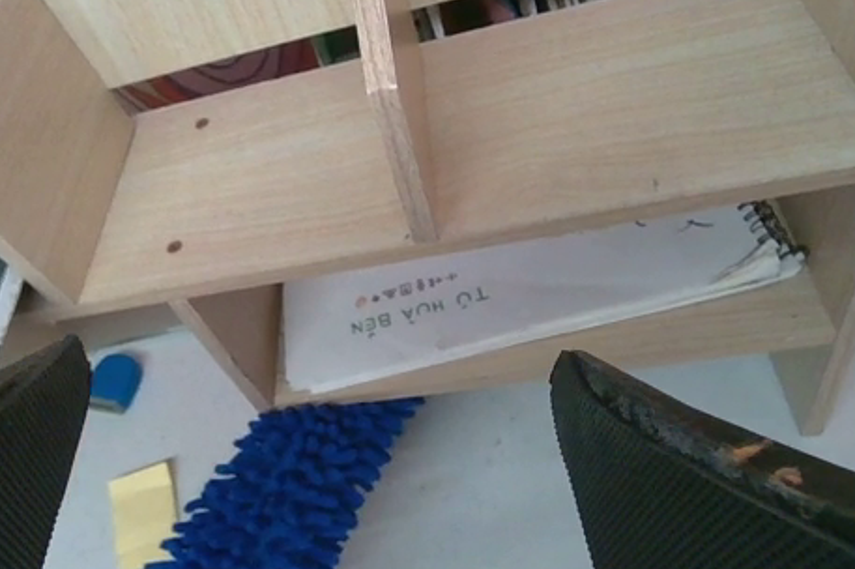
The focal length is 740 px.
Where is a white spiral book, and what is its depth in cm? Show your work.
Location: (363, 324)
Edges: (285, 341), (793, 246)
Size in the image = sqrt((793 - 285)^2 + (341 - 246)^2) = 517 px
True size: about 29.2 cm
Depth = focal length * true size / size in the image = 740 * 29.2 / 517 = 41.8 cm
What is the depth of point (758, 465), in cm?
8.7
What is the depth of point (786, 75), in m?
0.322
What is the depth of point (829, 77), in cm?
31.4
